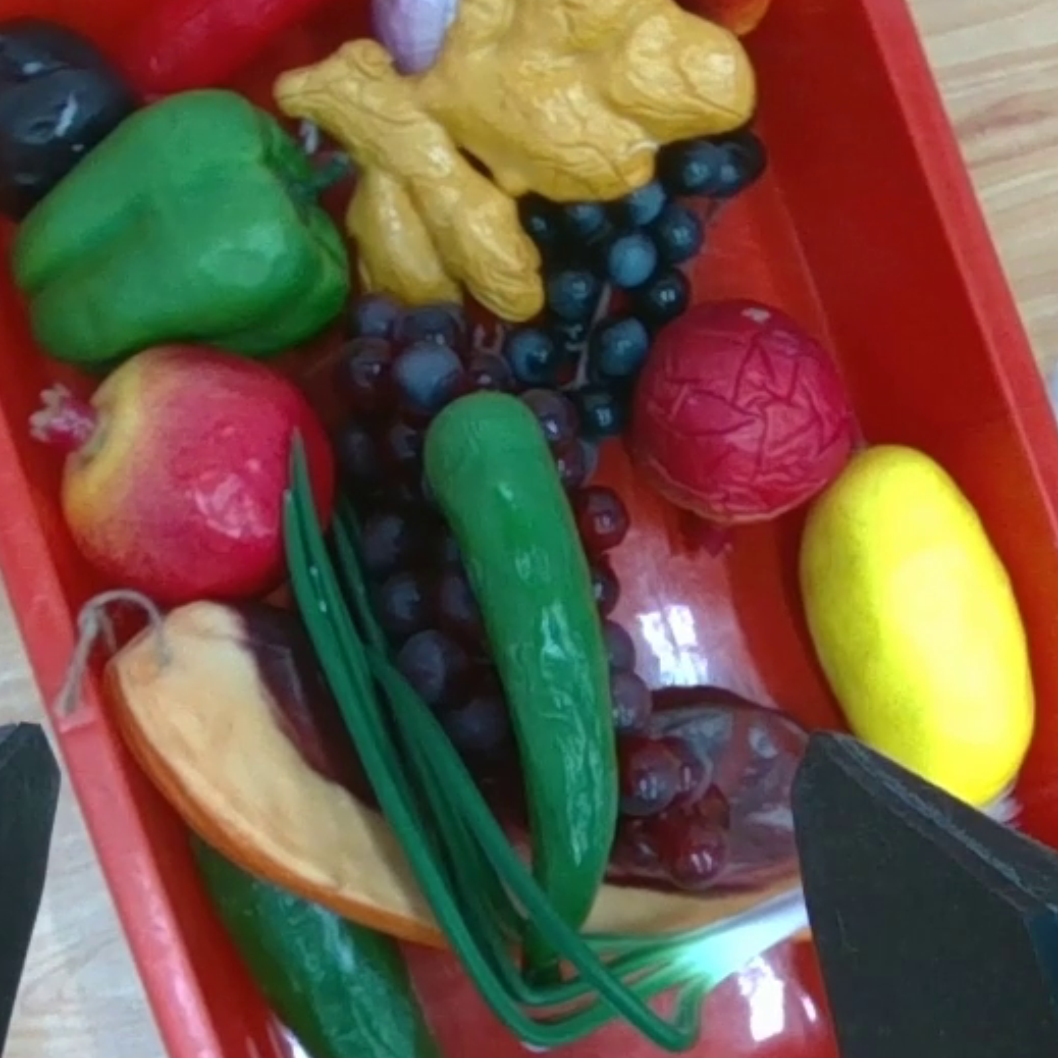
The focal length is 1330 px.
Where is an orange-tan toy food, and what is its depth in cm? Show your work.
Position in the image: (579, 72)
Opposite edges: (347, 224), (731, 35)
Size in pixels = √((731 - 347)² + (224 - 35)²) = 428 px
Physical size ≈ 12.2 cm
Depth = focal length · physical size / size in pixels = 1330 · 12.2 / 428 = 37.9 cm
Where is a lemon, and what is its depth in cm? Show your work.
Position in the image: (906, 582)
Opposite edges: (821, 659), (1013, 599)
Size in pixels = √((1013 - 821)² + (659 - 599)²) = 201 px
Physical size ≈ 5.8 cm
Depth = focal length · physical size / size in pixels = 1330 · 5.8 / 201 = 38.4 cm
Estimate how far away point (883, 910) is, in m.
0.120
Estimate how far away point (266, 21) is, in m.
0.383
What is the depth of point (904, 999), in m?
0.115
